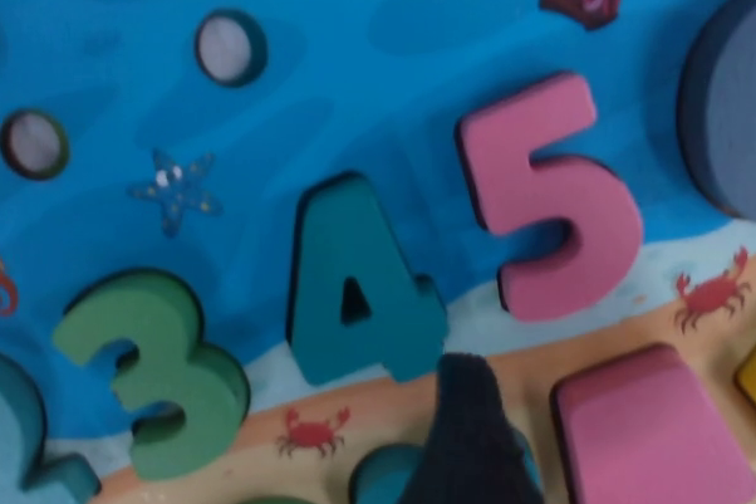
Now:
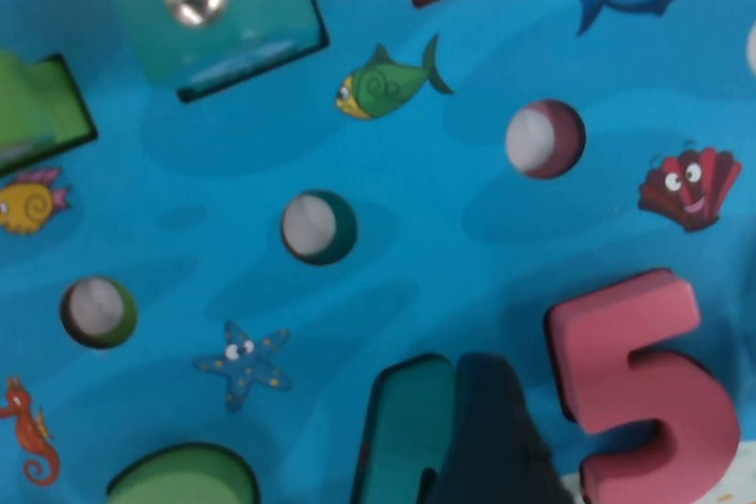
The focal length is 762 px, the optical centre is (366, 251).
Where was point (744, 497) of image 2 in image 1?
[657, 297]
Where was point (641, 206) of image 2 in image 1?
[541, 6]
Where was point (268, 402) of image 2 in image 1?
[200, 226]
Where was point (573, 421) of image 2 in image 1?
[486, 229]
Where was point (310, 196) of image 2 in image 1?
[221, 17]
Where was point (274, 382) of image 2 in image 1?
[205, 207]
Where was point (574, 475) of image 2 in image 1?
[492, 283]
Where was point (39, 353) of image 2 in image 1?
out of view
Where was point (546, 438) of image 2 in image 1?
[465, 246]
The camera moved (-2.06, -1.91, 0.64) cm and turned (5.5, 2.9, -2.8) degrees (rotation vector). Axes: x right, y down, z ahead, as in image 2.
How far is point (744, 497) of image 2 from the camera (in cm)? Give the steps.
Match in image 1: (657, 297)
Lens distortion: small
Corrected for the turn = (657, 297) rotated by (-5.5, -2.9, 2.8) degrees = (612, 383)
Shift in x = 612 − 744 = -132 px
Pixels from centre = 612 − 366 = 246 px
Depth = (focal length × move right − pixels from centre × move ahead) / shift = (762 × (-2.06) − 246 × 0.64) / (-132) = (-1569.72 − 157.44) / (-132) = -1727.16 / (-132) = 13.1 cm
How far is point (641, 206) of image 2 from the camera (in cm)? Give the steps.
Match in image 1: (541, 6)
Lens distortion: small
Corrected for the turn = (541, 6) rotated by (-5.5, -2.9, 2.8) degrees = (507, 94)
Shift in x = 507 − 641 = -134 px
Pixels from centre = 507 − 366 = 141 px
Depth = (focal length × move right − pixels from centre × move ahead) / shift = (762 × (-2.06) − 141 × 0.64) / (-134) = (-1569.72 − 90.24) / (-134) = -1659.96 / (-134) = 12.4 cm
